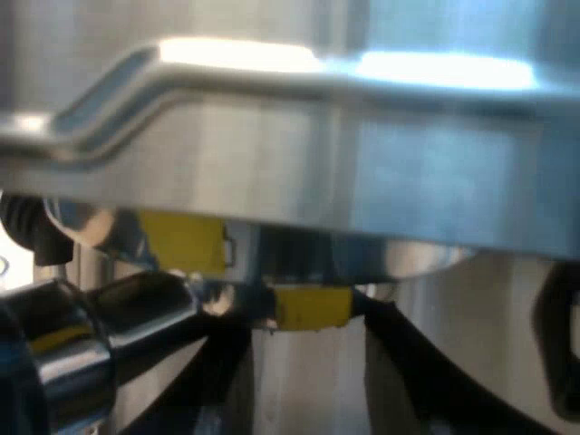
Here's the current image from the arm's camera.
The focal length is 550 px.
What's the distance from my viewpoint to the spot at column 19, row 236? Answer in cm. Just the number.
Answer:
17.8
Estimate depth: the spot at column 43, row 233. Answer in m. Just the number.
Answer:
0.177
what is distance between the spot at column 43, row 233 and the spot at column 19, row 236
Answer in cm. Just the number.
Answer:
0.8
